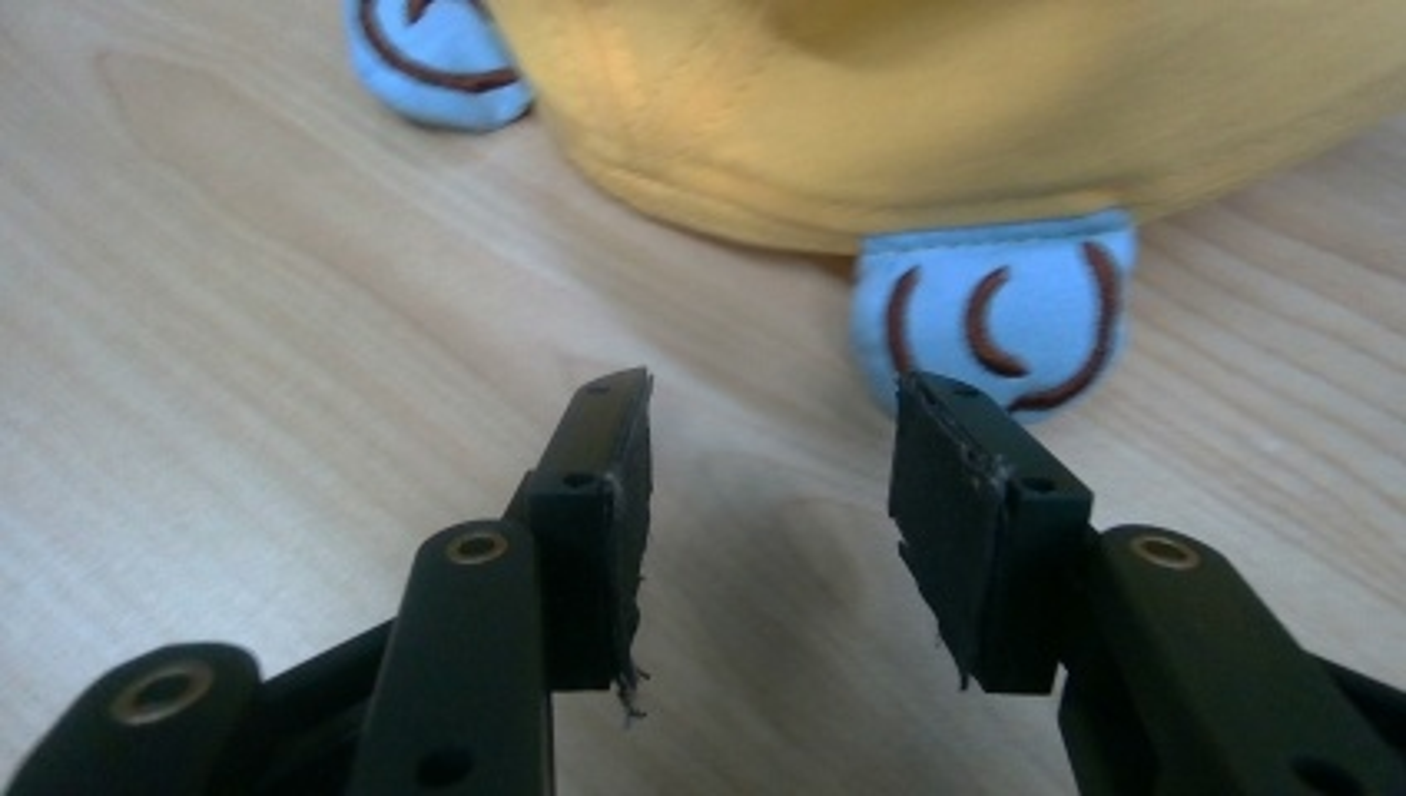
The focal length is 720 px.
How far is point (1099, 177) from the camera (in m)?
0.100
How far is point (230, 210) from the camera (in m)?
0.142
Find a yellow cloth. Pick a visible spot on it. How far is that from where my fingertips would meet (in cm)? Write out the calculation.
Where the fingertips would meet: at (758, 439), depth ≈ 11.2 cm
Yellow cloth: at (804, 124), depth ≈ 11.6 cm
Ahead = object depth − fingertip depth = 11.6 − 11.2 = 0.4 cm
Right of the fingertips ≈ 0.8 cm
Down from the fingertips ≈ -5.1 cm
Distance = √(ahead² + right² + down²) = √(0.4² + 0.8² + (-5.1)²) = 5.2 cm
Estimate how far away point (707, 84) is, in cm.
12.3
